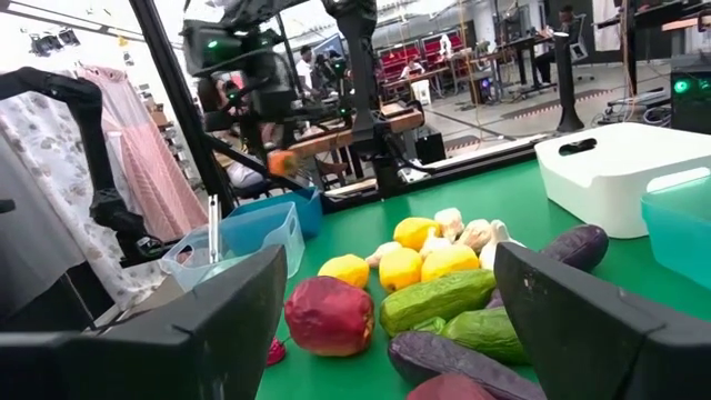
(1) Measured against the cucumber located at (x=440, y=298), does the teal bin located at (x=682, y=227) sit left or right in the frame? Answer in JSON.
Solution: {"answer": "right"}
(2) Does the distance from the fingertips to the garlic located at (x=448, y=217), in a straight line, come to more than 30 inches? Answer in JSON.
Solution: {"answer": false}
(3) which direction should the gripper slide sideways so it gets farther from the red apple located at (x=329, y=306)? Answer in JSON.
Solution: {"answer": "right"}
(4) In the image, to move the garlic to the red apple, is the direction down or up? Answer in JSON.
Solution: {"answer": "down"}
(5) Benchmarked against the teal bin located at (x=682, y=227), is the garlic farther or closer from the viewer's standpoint? Answer in JSON.
Solution: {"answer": "farther"}
